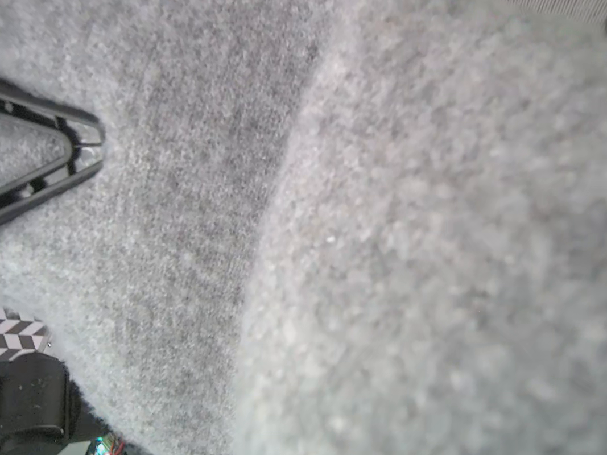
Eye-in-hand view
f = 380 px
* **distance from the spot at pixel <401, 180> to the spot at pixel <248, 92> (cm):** 6.7
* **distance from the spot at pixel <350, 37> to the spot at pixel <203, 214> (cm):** 6.6
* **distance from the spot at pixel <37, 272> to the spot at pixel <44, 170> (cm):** 3.6
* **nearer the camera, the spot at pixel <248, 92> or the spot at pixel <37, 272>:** spot at pixel <248, 92>
